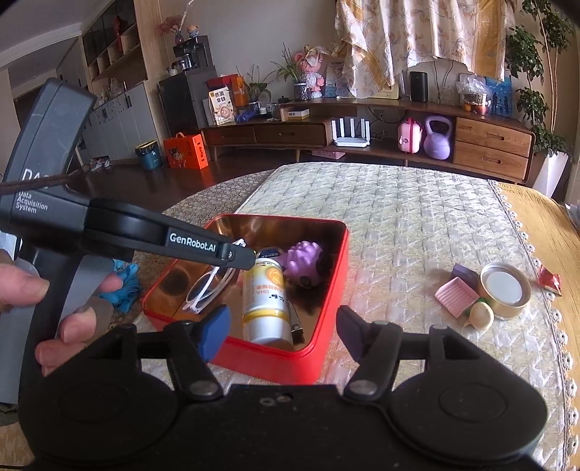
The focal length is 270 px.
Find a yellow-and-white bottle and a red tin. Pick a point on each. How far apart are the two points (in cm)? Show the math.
Yellow-and-white bottle: pixel (264, 303), depth ≈ 24.4 cm
Red tin: pixel (328, 254), depth ≈ 31.0 cm
Gap in the image plane ≈ 8.2 cm
Depth gap = 31.0 − 24.4 = 6.6 cm
Straight-line distance = √(gap in the image plane² + depth gap²) = √(8.2² + 6.6²) = 10.5 cm
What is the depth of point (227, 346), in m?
0.210
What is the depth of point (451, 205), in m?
0.420
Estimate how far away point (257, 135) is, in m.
1.929
